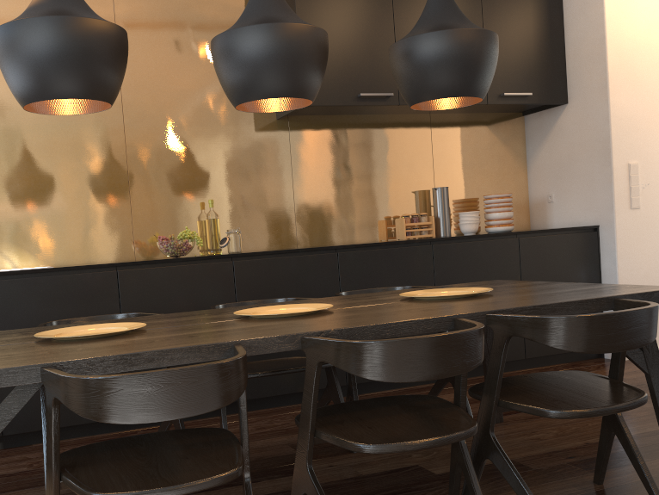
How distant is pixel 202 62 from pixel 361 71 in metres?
1.01

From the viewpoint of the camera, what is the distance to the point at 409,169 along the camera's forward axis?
540cm

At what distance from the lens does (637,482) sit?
2697mm

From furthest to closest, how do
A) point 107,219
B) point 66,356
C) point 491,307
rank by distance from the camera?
1. point 107,219
2. point 491,307
3. point 66,356

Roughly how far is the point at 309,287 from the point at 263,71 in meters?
1.99

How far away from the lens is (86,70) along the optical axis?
2.27 m

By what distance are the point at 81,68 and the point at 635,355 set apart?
6.68ft

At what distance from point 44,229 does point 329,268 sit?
1703mm

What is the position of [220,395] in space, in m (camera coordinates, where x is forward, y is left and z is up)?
(1.73, 0.25, -0.34)

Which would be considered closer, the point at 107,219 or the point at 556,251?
the point at 107,219

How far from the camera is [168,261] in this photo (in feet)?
13.2

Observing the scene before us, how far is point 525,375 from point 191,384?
1.38 meters

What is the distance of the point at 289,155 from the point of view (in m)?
5.05

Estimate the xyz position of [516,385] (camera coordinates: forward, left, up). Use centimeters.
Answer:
(252, -61, -45)

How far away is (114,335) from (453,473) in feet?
3.79

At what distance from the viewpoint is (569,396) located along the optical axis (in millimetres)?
2366

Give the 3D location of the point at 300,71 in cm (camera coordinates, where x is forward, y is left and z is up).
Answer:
(254, 10, 58)

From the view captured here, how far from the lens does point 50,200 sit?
4444 mm

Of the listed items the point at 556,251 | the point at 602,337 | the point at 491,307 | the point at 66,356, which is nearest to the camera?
the point at 66,356

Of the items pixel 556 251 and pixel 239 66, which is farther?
pixel 556 251

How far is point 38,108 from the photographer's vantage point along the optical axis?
8.17 ft

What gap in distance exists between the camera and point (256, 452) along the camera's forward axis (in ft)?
11.0

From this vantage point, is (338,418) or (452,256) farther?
(452,256)
